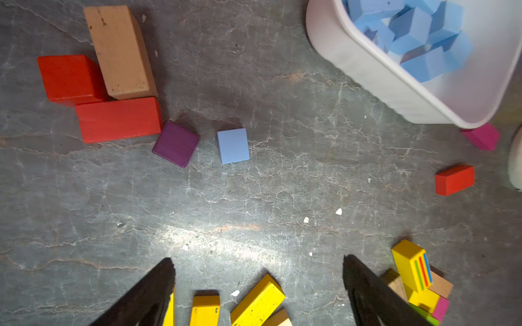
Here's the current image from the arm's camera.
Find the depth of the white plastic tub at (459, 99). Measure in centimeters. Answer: 23.6 centimeters.
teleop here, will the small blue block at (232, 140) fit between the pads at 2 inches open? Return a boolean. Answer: True
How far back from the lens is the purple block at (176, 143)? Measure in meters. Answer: 0.155 meters.
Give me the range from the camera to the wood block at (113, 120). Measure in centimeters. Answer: 15.4 centimeters.
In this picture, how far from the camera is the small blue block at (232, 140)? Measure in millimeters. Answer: 182 millimeters.
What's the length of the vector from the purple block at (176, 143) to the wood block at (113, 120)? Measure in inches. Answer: 2.2 inches.
